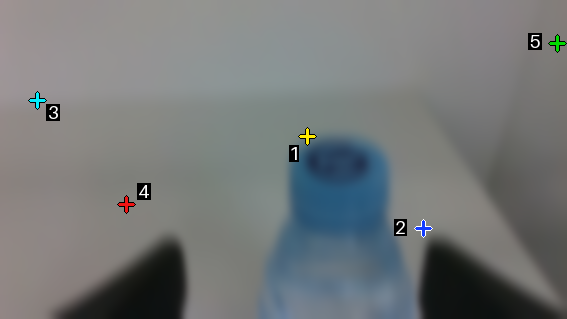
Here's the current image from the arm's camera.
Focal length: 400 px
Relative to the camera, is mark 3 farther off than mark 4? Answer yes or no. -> yes
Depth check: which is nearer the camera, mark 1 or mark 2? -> mark 2
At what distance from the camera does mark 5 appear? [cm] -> 48.0cm
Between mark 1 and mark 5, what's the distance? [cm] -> 32.3cm
